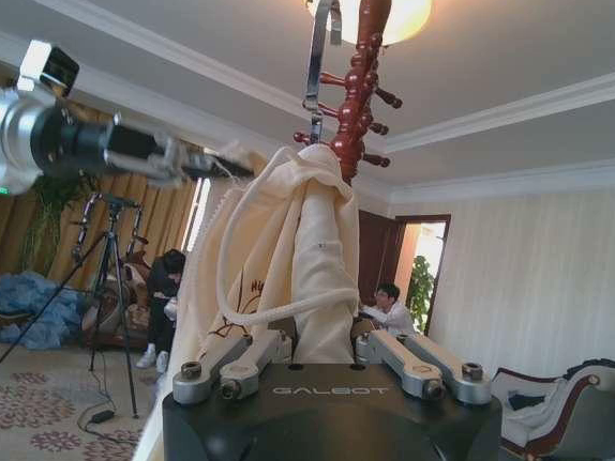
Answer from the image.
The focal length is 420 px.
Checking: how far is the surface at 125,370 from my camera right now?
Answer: About 321.4cm from the camera.
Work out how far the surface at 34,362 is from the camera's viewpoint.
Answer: Somewhere near 289.1cm.
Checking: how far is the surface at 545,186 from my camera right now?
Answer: Maybe 393.6cm.
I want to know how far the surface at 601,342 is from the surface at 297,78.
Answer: I'd say 319.4cm.
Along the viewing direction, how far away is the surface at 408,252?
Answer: Estimated at 556.0cm.
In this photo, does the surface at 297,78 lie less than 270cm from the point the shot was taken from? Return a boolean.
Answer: false
